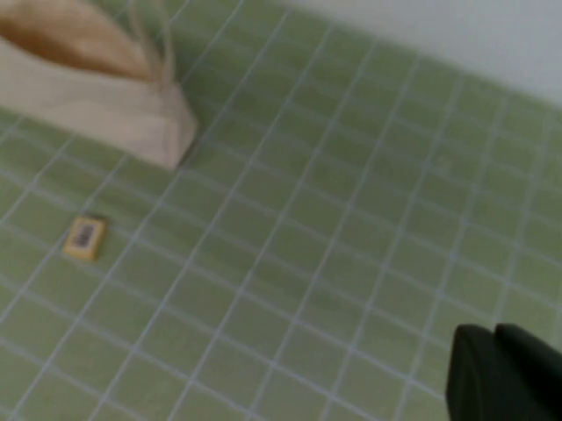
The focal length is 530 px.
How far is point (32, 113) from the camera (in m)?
0.46
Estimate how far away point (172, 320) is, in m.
0.41
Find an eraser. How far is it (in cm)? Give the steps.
Location: (82, 243)
Opposite edges: (78, 258), (90, 217)
Size in pixels = sqrt((90 - 78)^2 + (258 - 217)^2) = 43 px
Actual size ≈ 3.6 cm
Distance = focal length * actual size / size in pixels = 530 * 3.6 / 43 = 44.4 cm
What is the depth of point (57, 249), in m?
0.42
